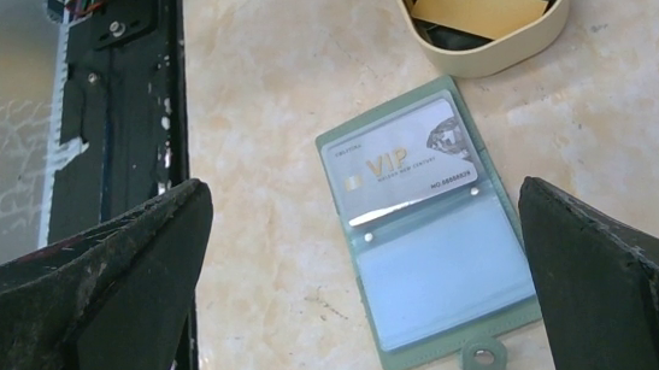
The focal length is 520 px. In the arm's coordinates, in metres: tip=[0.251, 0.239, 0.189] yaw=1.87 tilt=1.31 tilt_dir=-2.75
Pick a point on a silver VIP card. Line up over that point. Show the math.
Silver VIP card: pixel (405, 163)
Going straight down, the gripper lands at: (461, 273)
Gap right in the picture ≈ -0.030 m
Gap up in the picture ≈ 0.067 m
Picture right, in the arm's axes = (cos(yaw), sin(yaw)) = (cos(1.87), sin(1.87)) = (-0.295, 0.956)
Picture up, in the arm's axes = (-sin(yaw), cos(yaw)) = (-0.956, -0.295)
Move = gap right × picture right + gap up × picture up = -0.030 × (-0.295, 0.956) + 0.067 × (-0.956, -0.295) = (-0.055, -0.048) m
Goal = tip + move = (0.251, 0.239) + (-0.055, -0.048) = (0.196, 0.191) m
Length of the move = √((-0.055)² + (-0.048)²) = 0.073 m
Already lined up (within 0.02 m)? 0.073 ≥ 0.02, so no
